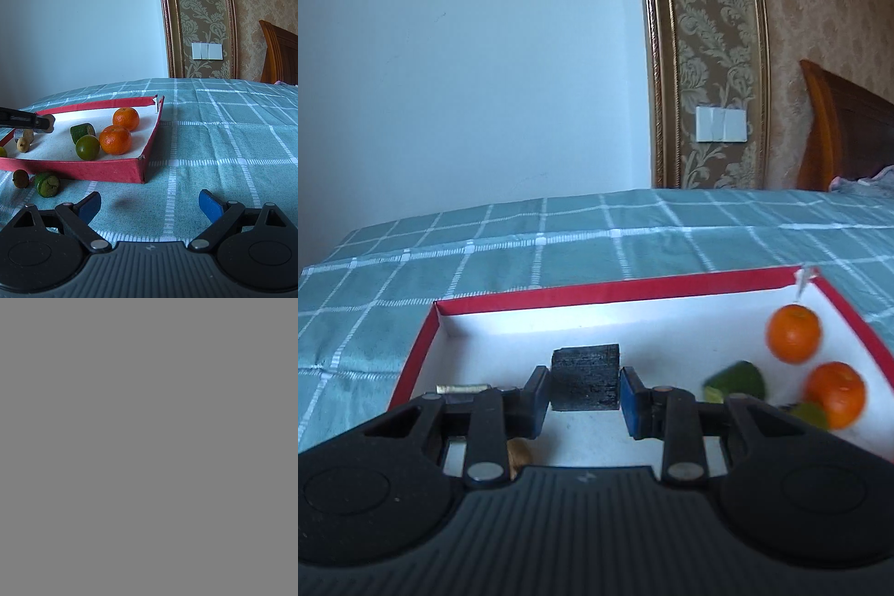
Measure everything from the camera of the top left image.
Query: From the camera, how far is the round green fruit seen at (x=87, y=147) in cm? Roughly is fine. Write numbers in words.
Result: Twenty-two centimetres.
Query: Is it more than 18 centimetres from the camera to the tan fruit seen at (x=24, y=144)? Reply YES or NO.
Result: YES.
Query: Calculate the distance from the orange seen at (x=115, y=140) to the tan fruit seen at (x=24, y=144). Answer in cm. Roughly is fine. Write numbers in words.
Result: Nineteen centimetres.
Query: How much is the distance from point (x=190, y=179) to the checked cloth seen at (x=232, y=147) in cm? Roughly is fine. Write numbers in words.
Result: Nine centimetres.
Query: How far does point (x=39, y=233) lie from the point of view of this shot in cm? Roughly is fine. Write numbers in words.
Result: Five centimetres.
